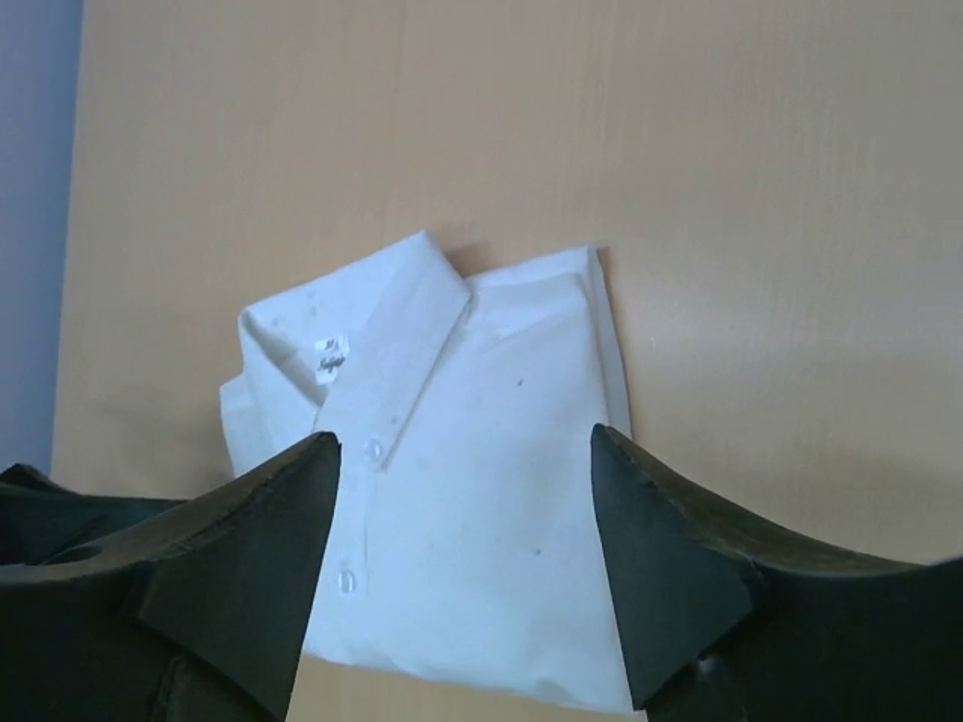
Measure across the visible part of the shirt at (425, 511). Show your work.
Real size ≈ 20.8 cm
Edges: (423, 232), (427, 679)
Apparent size = √((427 - 423)² + (679 - 232)²) = 447 px
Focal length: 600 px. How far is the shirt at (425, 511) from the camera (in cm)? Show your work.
Distance = focal length × real size / apparent size = 600 × 20.8 / 447 = 27.9 cm
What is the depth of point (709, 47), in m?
0.24
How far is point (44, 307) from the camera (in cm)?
68.0
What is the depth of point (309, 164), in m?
0.39
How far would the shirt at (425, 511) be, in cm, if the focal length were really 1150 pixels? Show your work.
Distance = focal length × real size / apparent size = 1150 × 20.8 / 447 = 53.5 cm
